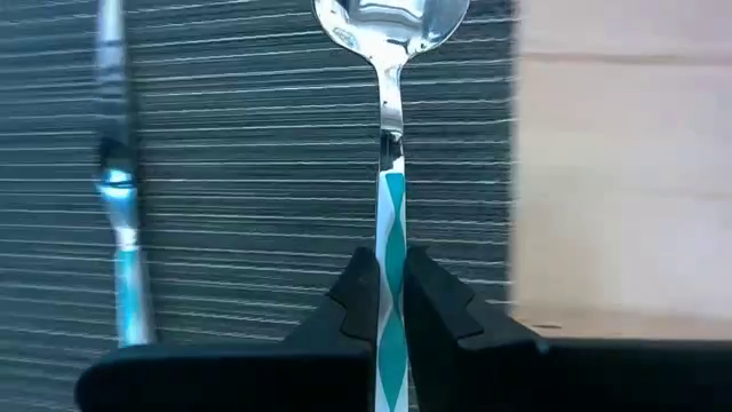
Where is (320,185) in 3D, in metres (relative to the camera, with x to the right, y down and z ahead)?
(-0.017, -0.008, 0.149)

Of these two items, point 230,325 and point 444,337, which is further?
point 230,325

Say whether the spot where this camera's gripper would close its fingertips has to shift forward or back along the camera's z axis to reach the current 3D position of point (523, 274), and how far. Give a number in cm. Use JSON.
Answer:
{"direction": "forward", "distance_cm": 2.8}

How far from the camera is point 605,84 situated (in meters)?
0.129

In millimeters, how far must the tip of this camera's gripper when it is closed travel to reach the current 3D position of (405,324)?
24

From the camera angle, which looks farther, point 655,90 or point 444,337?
point 655,90

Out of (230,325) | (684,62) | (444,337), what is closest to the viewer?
(444,337)

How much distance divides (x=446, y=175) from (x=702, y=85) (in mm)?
89

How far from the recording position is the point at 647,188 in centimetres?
12.8

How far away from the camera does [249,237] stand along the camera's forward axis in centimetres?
15.5

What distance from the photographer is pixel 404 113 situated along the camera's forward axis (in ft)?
0.463

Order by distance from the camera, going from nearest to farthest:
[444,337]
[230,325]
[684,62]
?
1. [444,337]
2. [684,62]
3. [230,325]

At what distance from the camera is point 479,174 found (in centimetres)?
13.8

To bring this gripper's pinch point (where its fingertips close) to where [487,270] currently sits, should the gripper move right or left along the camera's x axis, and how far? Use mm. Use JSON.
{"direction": "right", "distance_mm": 36}

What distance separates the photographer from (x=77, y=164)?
0.169 meters

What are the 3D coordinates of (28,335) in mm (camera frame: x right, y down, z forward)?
(-162, 63, 178)

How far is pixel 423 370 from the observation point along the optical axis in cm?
7.4

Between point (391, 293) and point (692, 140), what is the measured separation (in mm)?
118

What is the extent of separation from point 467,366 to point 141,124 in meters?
0.167

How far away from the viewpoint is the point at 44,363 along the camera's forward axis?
17.7 cm

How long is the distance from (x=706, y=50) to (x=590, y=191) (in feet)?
0.190

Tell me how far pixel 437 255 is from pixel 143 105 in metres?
0.140

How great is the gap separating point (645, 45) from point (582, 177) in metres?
0.049

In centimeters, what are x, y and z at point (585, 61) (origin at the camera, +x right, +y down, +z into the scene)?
(7.8, -5.1, 12.9)

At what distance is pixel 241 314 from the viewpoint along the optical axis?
0.516 ft

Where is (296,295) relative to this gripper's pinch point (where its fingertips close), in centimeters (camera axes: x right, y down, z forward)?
(-3.8, 1.8, 4.4)
